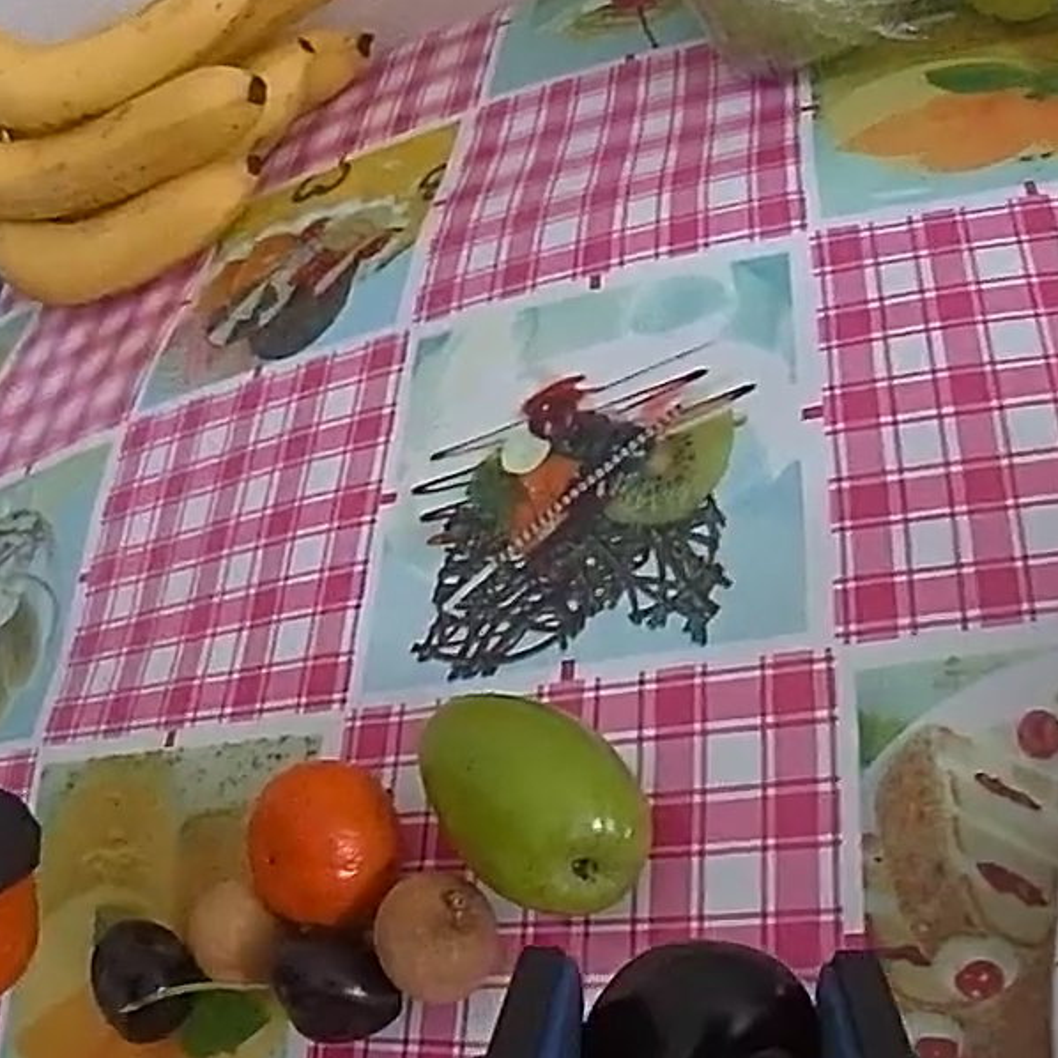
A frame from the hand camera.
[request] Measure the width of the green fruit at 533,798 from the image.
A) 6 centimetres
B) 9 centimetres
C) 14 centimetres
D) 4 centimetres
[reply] D
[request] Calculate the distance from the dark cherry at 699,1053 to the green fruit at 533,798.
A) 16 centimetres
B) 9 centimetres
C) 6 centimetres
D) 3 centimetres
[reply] B
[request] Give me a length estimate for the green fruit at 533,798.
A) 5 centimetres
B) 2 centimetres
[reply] A
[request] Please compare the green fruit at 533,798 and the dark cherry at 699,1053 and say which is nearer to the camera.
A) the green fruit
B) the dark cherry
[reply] B
